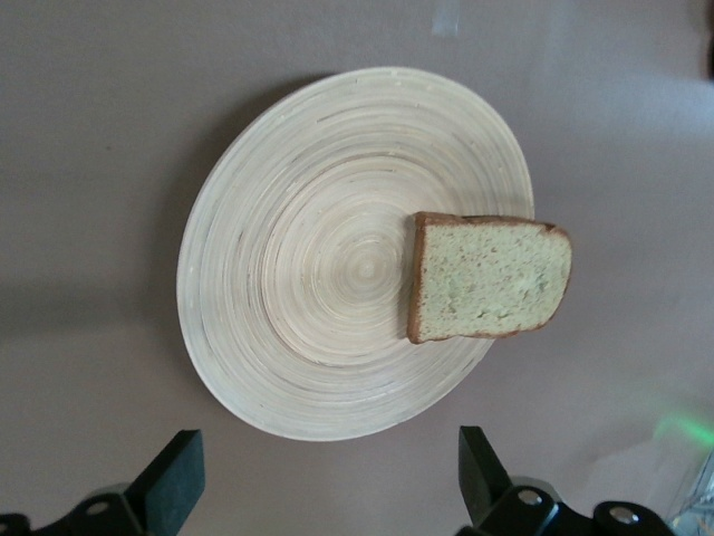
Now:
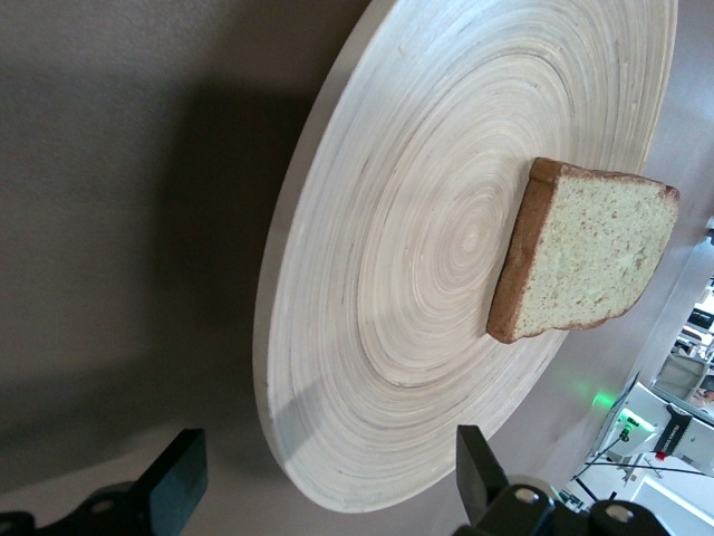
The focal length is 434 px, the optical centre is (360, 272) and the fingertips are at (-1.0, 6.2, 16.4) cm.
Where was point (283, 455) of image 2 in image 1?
[204, 379]
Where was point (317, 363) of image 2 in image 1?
[232, 336]
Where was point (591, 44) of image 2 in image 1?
[430, 139]
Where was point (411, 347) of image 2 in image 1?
[327, 339]
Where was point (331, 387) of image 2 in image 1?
[249, 353]
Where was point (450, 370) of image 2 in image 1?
[372, 359]
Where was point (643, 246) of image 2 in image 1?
[540, 273]
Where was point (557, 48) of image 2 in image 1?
[397, 148]
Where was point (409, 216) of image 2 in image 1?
[298, 257]
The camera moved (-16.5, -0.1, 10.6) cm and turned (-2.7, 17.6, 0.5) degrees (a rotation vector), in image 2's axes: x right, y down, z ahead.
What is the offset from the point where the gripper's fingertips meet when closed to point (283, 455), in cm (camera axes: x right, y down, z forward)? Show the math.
Match in image 1: (204, 379)
Lens distortion: small
Corrected for the turn = (204, 379) rotated by (2.7, -17.6, -0.5) degrees = (33, 377)
Parallax in x = 33 - 283 = -250 px
Pixels from centre = 33 - 360 = -327 px
Depth = (focal length * move right - pixels from centre * move ahead) / parallax = (434 * (-16.5) - (-327) * 10.6) / (-250) = (-7161 - (-3466.2)) / (-250) = -3694.8 / (-250) = 14.8 cm
Right of the camera = (x - centre x) * depth / focal length = (283 - 360) * 14.8 / 434 = -2.6 cm
Down from the camera = (y - centre y) * depth / focal length = (455 - 272) * 14.8 / 434 = 6.2 cm
From the fingertips = (right, down, depth) - fingertips = (-2.6, 6.2, 14.8) - (-1.0, 6.2, 16.4) = (-1.6, 0.0, -1.6) cm
Would closing now pinch that exact spot? yes
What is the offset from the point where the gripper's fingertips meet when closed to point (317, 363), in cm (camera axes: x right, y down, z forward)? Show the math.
Match in image 1: (232, 336)
Lens distortion: small
Corrected for the turn = (232, 336) rotated by (2.7, -17.6, -0.5) degrees = (69, 325)
Parallax in x = 69 - 317 = -248 px
Pixels from centre = 69 - 360 = -291 px
Depth = (focal length * move right - pixels from centre * move ahead) / parallax = (434 * (-16.5) - (-291) * 10.6) / (-248) = (-7161 - (-3084.6)) / (-248) = -4076.4 / (-248) = 16.4 cm
Right of the camera = (x - centre x) * depth / focal length = (317 - 360) * 16.4 / 434 = -1.6 cm
Down from the camera = (y - centre y) * depth / focal length = (363 - 272) * 16.4 / 434 = 3.4 cm
From the fingertips = (right, down, depth) - fingertips = (-1.6, 3.4, 16.4) - (-1.0, 6.2, 16.4) = (-0.6, -2.8, 0.0) cm
Would closing now pinch that exact spot? no
